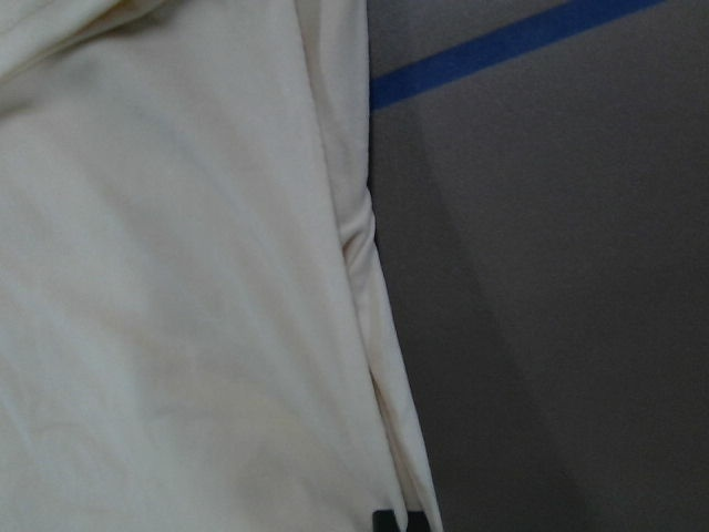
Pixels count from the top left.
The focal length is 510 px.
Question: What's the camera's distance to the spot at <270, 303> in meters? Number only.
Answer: 0.177

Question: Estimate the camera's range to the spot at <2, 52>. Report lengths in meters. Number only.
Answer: 0.195

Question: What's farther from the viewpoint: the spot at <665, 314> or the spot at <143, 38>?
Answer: spot at <143, 38>

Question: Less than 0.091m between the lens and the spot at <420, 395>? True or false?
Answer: False

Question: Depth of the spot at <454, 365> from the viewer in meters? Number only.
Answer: 0.170

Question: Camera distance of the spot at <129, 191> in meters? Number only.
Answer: 0.188

